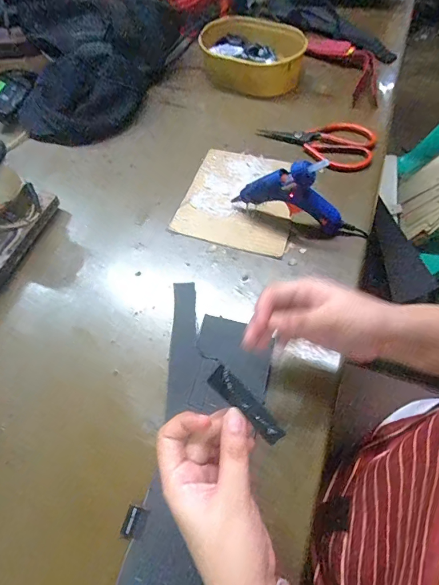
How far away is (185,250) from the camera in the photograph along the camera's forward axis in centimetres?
48.1

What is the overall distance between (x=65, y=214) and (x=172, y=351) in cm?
26.9

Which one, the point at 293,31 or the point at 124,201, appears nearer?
the point at 124,201

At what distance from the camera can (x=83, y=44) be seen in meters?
0.593

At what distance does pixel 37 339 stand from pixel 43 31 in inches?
19.99

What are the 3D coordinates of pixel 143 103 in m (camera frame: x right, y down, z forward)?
(-0.131, -0.325, 0.628)

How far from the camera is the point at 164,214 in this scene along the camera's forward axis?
0.517 metres

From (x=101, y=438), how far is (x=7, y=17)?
66.9cm

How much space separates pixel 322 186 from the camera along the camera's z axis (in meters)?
0.546

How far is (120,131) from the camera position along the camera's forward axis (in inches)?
23.37

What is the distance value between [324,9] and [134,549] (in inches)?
36.30

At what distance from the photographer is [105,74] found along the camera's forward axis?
60.0cm

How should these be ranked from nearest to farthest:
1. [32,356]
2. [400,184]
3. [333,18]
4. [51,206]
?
[32,356] < [51,206] < [333,18] < [400,184]

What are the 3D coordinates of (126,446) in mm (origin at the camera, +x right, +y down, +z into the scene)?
(-94, 155, 361)

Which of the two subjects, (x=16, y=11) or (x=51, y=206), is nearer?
(x=51, y=206)

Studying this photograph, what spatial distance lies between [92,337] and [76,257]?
0.401 feet

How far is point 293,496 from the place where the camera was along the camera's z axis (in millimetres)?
339

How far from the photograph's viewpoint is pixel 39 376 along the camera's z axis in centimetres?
41.0

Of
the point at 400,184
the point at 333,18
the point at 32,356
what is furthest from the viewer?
the point at 400,184

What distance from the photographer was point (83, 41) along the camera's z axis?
59.1cm

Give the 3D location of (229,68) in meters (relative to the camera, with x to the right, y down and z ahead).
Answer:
(0.016, -0.385, 0.630)

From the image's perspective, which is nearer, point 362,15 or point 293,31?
point 293,31

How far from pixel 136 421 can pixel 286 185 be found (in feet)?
1.042
